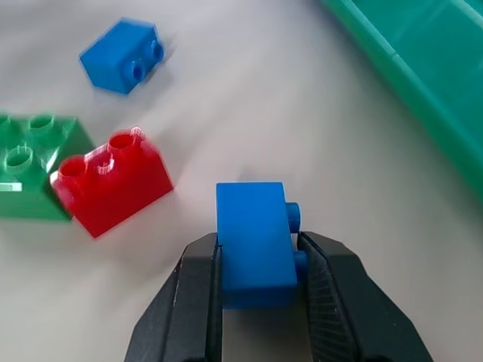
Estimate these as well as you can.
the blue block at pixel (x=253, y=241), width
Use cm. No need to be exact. Looks like 2cm.
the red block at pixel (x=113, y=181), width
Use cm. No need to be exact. Looks like 3cm.
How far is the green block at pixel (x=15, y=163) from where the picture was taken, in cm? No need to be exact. I'd say 11cm.
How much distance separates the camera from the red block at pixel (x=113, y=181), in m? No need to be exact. Around 0.11m.
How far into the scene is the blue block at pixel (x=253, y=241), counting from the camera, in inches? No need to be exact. That's 4in.
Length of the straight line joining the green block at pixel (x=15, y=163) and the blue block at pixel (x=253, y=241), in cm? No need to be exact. About 8cm apart.
